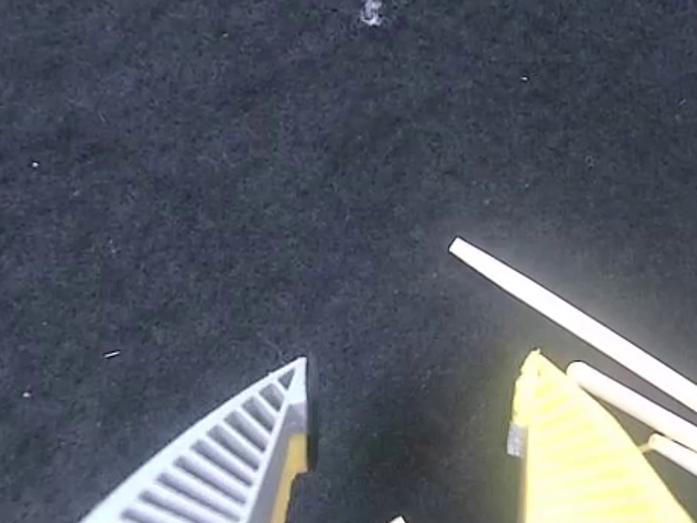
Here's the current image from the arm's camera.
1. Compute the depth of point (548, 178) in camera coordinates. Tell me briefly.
From the lens, point (548, 178) is about 19.3 cm away.
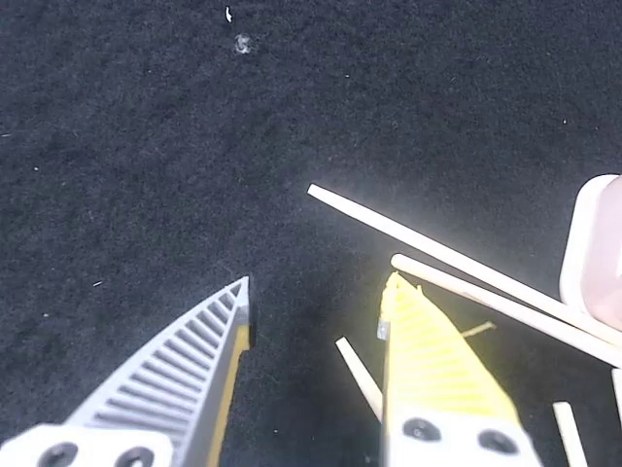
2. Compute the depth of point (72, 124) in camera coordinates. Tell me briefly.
From the lens, point (72, 124) is about 18.0 cm away.
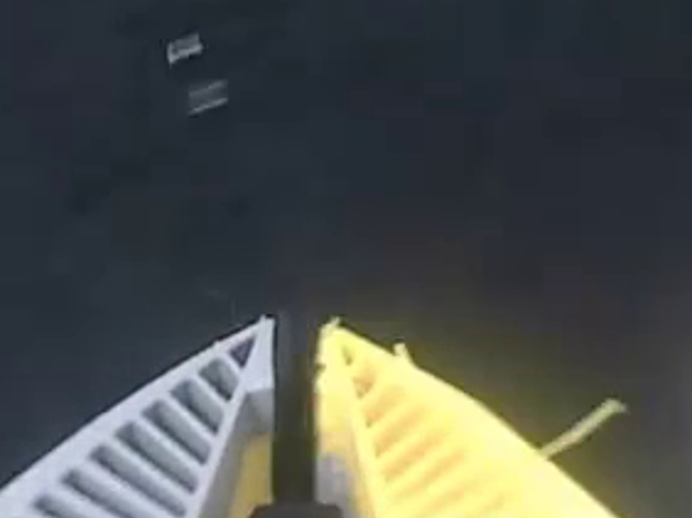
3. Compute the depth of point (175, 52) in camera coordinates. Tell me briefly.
From the lens, point (175, 52) is about 30.2 cm away.
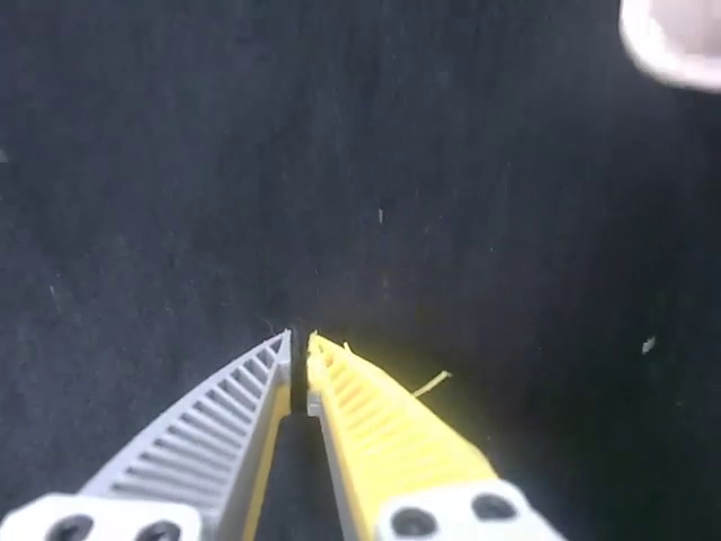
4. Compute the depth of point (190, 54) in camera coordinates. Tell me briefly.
From the lens, point (190, 54) is about 14.7 cm away.
